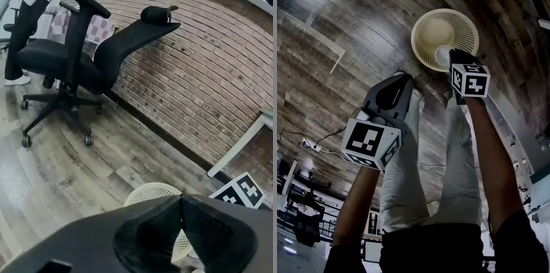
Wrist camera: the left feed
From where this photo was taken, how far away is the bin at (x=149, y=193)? About 17.2 inches.
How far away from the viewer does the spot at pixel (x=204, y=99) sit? About 31.3 inches.
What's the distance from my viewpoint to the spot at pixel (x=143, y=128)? About 46.1 inches.
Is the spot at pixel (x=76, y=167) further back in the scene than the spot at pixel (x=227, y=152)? No.
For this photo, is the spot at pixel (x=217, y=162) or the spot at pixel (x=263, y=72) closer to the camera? The spot at pixel (x=263, y=72).
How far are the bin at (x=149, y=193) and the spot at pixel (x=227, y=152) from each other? About 31.6 inches.
